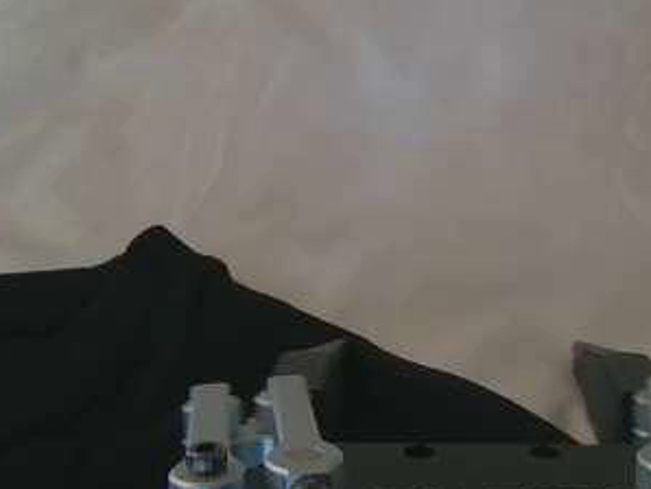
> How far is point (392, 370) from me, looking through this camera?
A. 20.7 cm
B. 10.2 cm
A. 20.7 cm
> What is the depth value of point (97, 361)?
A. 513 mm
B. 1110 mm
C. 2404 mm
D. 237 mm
D. 237 mm
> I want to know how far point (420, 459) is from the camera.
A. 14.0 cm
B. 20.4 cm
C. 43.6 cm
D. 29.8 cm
A. 14.0 cm
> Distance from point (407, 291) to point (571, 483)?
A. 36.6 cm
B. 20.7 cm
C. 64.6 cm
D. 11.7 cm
D. 11.7 cm
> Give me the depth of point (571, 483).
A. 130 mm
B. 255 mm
A. 130 mm
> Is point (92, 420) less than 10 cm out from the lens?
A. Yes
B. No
B. No
